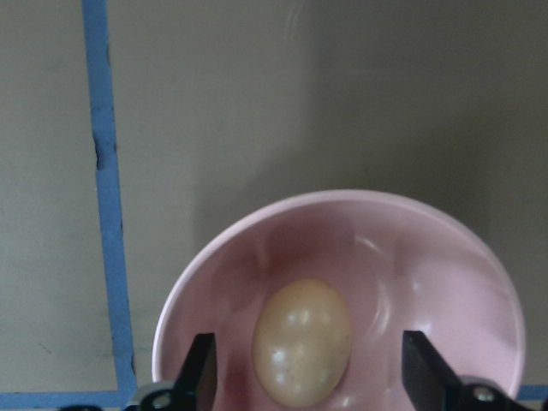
range to the tan egg from gripper tips (mm) = 8
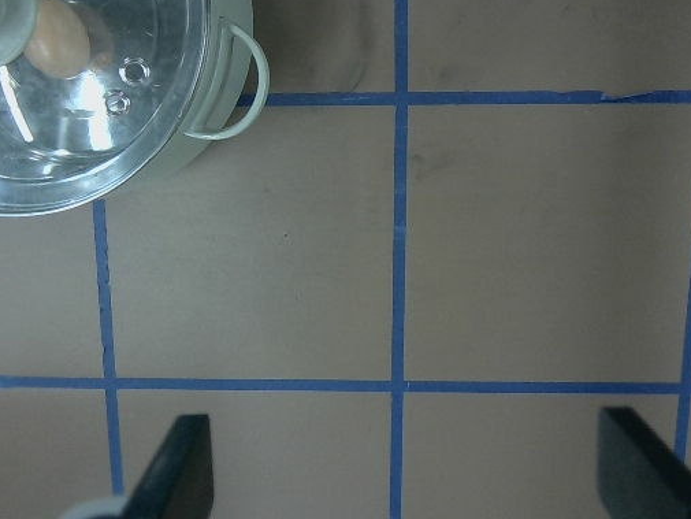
range to the tan egg near (58, 49) from gripper tips (mm) = 333
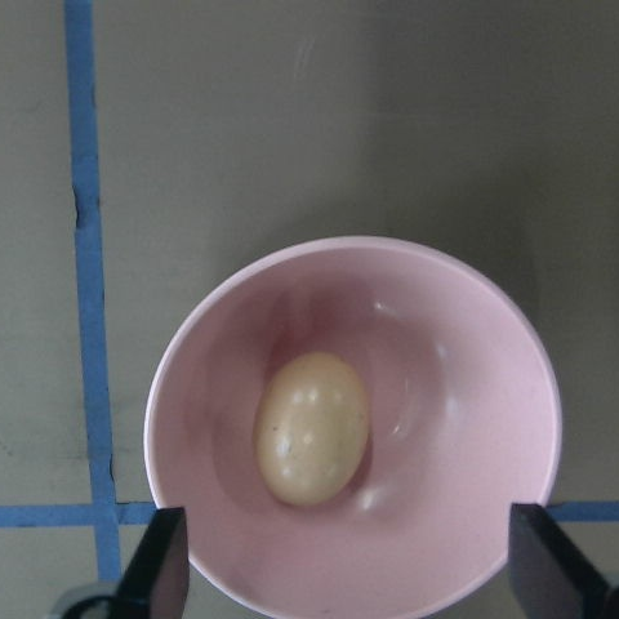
range to the tan egg from gripper tips (mm) = 57
